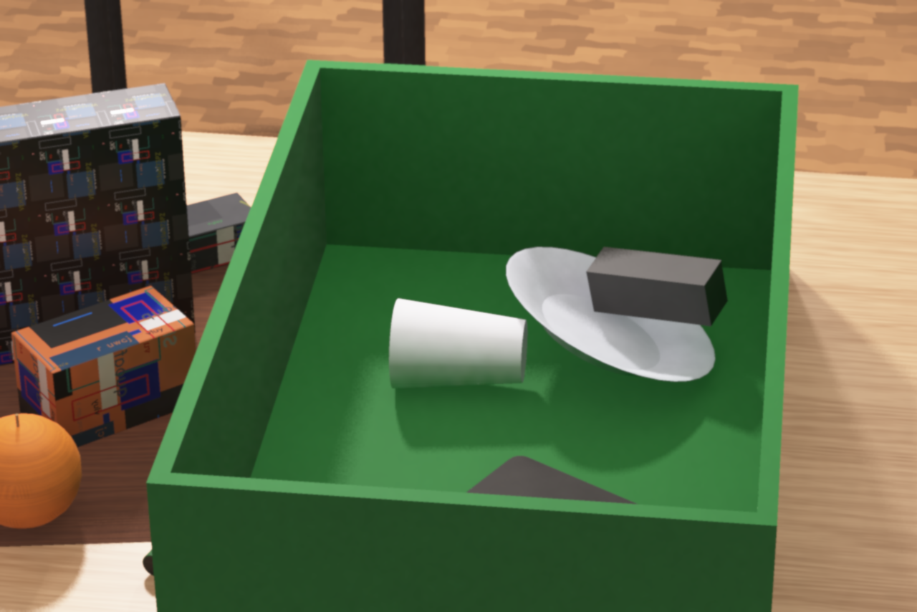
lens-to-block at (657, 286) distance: 2.17 m.
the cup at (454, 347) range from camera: 2.13 m.
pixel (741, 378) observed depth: 2.18 m.
